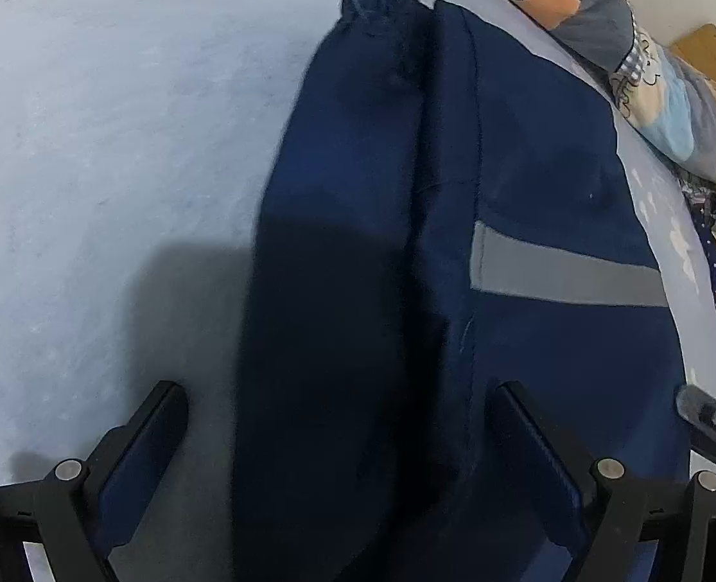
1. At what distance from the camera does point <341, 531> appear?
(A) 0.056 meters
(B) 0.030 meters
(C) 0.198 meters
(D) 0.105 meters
(D)
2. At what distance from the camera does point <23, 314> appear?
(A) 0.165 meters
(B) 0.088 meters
(B)
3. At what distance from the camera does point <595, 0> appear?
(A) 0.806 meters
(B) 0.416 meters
(B)
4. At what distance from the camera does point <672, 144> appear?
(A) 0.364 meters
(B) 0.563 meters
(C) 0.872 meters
(B)
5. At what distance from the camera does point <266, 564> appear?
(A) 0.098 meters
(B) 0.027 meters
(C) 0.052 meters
(A)
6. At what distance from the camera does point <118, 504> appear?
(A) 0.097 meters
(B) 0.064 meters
(B)
